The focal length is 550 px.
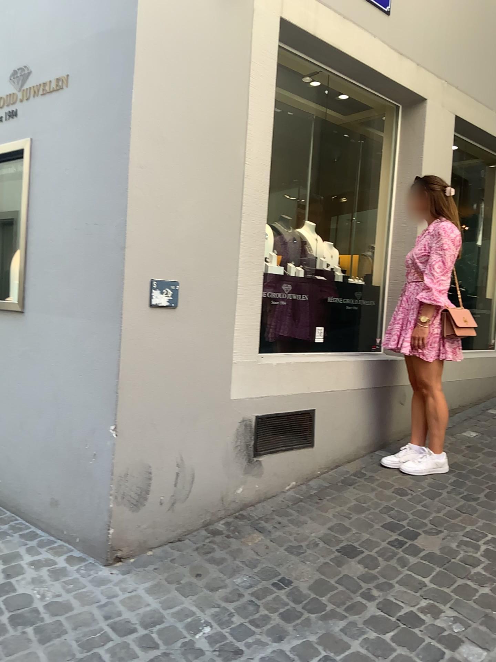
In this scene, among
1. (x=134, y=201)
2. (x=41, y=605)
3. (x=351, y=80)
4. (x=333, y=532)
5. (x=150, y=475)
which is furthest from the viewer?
(x=351, y=80)

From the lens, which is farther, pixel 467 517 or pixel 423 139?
pixel 423 139

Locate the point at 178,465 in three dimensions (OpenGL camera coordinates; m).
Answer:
(-0.33, -0.63, -2.54)

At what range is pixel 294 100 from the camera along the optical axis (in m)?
3.95

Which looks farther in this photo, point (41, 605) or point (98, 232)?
point (98, 232)

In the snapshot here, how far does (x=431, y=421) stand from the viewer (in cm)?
329

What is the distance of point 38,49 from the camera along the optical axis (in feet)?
8.69

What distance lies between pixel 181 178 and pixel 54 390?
1.13 meters

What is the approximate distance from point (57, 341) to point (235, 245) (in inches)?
37.4

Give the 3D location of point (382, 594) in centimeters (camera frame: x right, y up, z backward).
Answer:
(52, -104, -216)

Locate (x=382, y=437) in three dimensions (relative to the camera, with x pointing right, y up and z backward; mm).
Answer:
(875, -708, -3627)

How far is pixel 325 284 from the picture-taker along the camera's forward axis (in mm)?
3652

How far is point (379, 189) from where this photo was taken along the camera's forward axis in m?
4.01

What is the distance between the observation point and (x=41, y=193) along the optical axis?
263 centimetres

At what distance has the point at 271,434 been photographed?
116 inches

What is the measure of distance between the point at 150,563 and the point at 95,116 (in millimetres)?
1932

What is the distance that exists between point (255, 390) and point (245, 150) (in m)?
1.19

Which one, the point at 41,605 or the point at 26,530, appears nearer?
the point at 41,605

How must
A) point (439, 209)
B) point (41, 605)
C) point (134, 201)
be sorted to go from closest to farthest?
point (41, 605), point (134, 201), point (439, 209)

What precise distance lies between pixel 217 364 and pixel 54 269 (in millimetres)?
878

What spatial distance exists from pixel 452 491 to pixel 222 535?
129cm

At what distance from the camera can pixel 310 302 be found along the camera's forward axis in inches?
140

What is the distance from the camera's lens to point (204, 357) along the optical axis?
2.60 m
